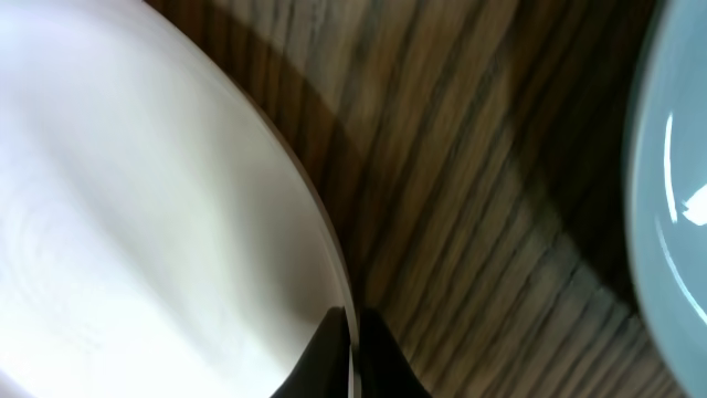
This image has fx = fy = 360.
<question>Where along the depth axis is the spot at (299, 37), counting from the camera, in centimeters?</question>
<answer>8.1</answer>
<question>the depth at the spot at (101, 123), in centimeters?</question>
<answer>9.4</answer>
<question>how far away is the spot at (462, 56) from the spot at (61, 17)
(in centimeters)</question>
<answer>9.4</answer>
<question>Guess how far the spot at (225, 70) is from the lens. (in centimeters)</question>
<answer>8.5</answer>
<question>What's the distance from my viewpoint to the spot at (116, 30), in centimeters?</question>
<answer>8.5</answer>
